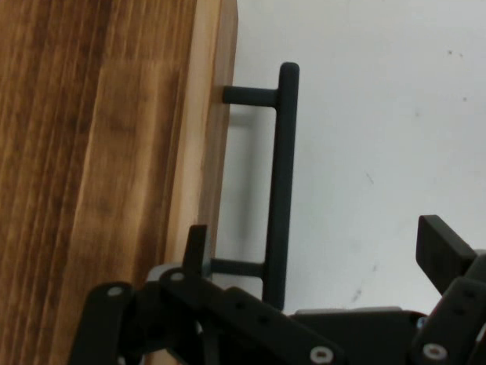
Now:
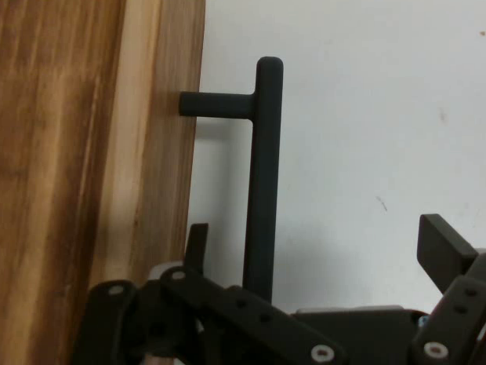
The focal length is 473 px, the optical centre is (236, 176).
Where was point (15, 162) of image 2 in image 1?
[126, 122]
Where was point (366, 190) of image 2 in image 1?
[359, 167]
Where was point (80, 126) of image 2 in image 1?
[169, 101]
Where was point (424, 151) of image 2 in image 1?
[403, 139]
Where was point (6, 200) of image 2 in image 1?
[121, 147]
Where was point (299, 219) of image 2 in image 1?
[307, 188]
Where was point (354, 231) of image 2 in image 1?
[349, 198]
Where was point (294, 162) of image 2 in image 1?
[304, 145]
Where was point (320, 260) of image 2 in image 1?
[322, 219]
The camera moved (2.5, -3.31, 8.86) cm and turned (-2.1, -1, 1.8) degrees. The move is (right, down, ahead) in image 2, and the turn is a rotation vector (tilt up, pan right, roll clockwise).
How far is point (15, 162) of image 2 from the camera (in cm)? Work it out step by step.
In image 1: (126, 122)
Lens distortion: small
With the camera's turn undone = (126, 122) rotated by (2.1, 1, -1.8) degrees = (132, 108)
Shift in x = 132 - 15 = 117 px
Pixels from centre = 132 - 236 = -104 px
Depth = (focal length × move right - pixels from centre × move ahead) / shift = (473 × 2.5 - (-104) × 8.86) / 117 = (1182.5 - (-921.44)) / 117 = 2103.94 / 117 = 18.0 cm
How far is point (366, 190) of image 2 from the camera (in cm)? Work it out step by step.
In image 1: (359, 167)
Lens distortion: small
With the camera's turn undone = (359, 167) rotated by (2.1, 1, -1.8) degrees = (367, 146)
Shift in y = 146 - 190 = -44 px
Pixels from centre = 146 - 176 = -30 px
Depth = (focal length × move down - pixels from centre × move ahead) / shift = (473 × (-3.31) - (-30) × 8.86) / (-44) = (-1565.63 - (-265.8)) / (-44) = -1299.83 / (-44) = 29.5 cm
